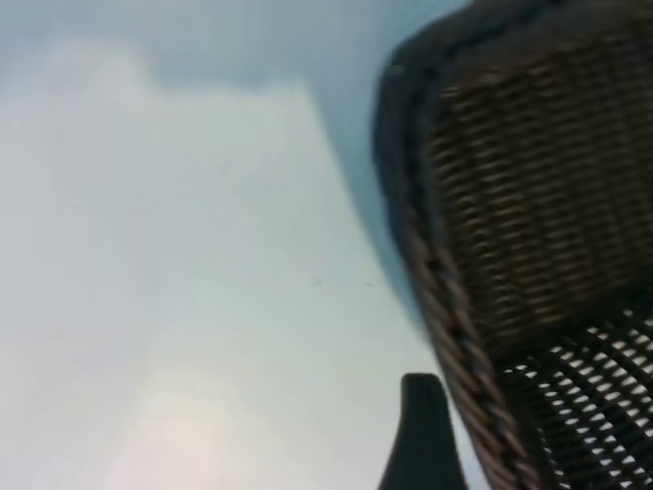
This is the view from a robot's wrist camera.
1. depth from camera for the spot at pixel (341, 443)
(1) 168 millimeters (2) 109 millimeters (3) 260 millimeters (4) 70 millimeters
3
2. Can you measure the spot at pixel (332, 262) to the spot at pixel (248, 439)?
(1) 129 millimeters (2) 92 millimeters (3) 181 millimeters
2
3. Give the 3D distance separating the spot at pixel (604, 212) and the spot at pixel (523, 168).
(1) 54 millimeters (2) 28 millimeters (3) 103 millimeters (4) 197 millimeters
1
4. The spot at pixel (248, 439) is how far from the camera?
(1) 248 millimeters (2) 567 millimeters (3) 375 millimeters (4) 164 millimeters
1
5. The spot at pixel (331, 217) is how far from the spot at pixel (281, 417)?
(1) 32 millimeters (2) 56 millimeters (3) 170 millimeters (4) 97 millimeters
4
